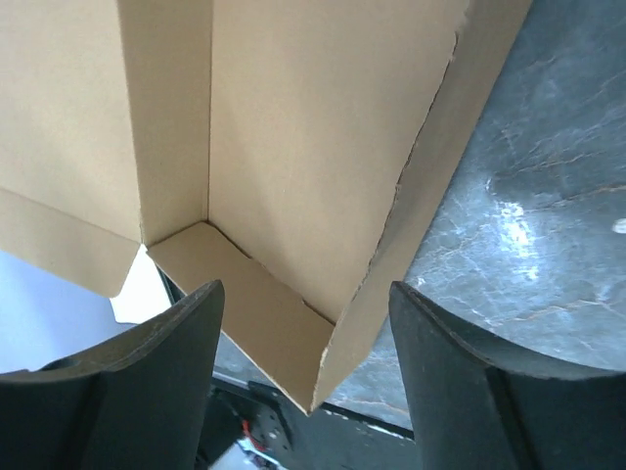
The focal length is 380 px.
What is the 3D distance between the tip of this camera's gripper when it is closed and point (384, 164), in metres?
0.087

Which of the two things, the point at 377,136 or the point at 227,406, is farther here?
the point at 227,406

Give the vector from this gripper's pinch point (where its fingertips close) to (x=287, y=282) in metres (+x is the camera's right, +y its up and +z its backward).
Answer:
(-0.017, -0.015, -0.151)

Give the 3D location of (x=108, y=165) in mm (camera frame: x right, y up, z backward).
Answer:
(-143, 49, -268)

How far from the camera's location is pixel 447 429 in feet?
0.288

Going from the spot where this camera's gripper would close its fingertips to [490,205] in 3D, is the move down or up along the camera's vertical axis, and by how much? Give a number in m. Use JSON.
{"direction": "up", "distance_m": 0.035}

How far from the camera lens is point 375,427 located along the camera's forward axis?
0.993ft

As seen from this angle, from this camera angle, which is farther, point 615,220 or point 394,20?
point 394,20

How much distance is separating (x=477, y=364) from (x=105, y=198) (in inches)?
11.44

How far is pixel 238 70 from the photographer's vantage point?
241 mm

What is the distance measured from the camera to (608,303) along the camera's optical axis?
0.159 metres

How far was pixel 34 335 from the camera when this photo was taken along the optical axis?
0.580m

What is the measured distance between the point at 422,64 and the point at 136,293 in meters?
0.448

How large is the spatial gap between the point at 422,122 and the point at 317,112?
0.204 feet

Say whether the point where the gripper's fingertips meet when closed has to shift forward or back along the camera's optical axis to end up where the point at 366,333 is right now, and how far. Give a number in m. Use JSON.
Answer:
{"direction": "forward", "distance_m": 0.075}

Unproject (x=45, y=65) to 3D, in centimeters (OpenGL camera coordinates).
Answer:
(-16.6, 10.7, -23.6)

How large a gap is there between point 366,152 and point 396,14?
6.5 cm

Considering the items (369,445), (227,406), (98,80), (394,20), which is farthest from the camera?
(227,406)

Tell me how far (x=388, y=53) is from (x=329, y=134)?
5.5cm

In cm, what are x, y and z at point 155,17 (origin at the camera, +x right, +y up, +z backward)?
(-8.9, 12.5, -21.6)

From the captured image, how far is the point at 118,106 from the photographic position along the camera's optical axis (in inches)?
9.25

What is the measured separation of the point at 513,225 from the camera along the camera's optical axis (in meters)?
0.172

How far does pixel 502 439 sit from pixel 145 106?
0.823 ft

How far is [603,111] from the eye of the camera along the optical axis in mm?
136

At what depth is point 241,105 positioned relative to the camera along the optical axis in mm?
251

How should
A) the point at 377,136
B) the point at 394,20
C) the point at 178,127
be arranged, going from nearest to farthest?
the point at 394,20
the point at 377,136
the point at 178,127
